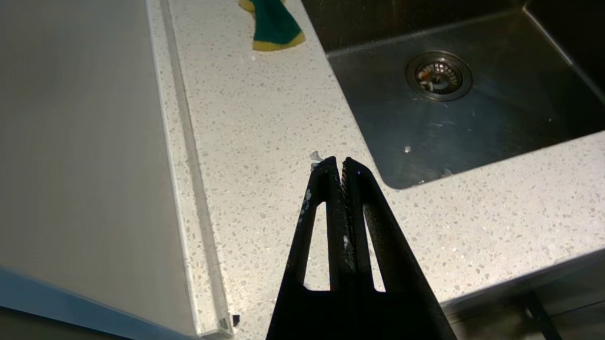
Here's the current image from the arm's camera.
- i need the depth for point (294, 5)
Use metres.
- 0.450m.
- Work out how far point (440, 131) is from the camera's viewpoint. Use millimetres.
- 627mm.
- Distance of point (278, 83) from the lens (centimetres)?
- 38.9cm.
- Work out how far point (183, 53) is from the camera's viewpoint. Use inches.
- 16.3in.
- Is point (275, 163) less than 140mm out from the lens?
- No.
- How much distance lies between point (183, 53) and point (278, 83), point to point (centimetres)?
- 11.2cm.
